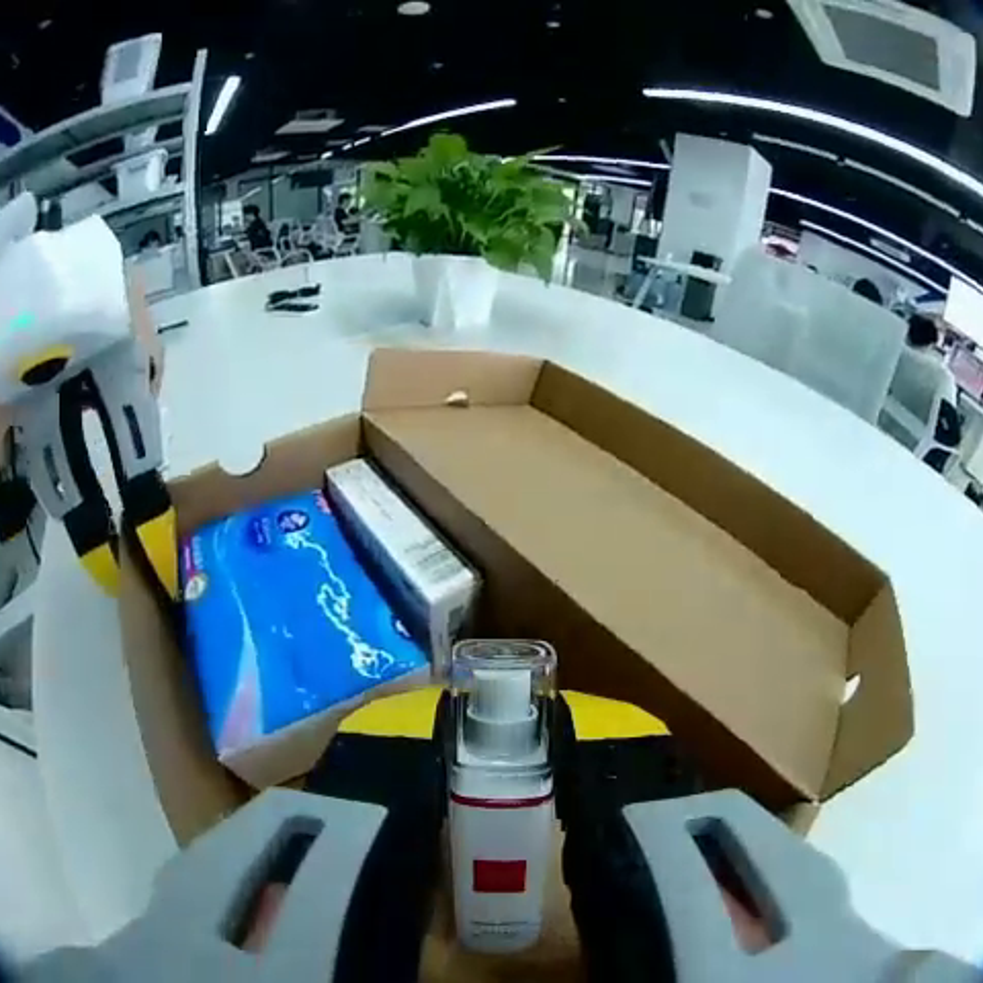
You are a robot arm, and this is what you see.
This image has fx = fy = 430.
Hey, how wide's the small white carton at (x=406, y=551) in inches? Answer: 1.4 inches.
Looking at this photo, is the open cardboard shoe box at (x=680, y=545) or the blue soft tissue pack at (x=285, y=611) farther from where the picture was taken? Answer: The open cardboard shoe box.
depth check: the potted plant at (x=457, y=216) vs the white spray bottle at (x=500, y=822), which is farther Answer: The potted plant.
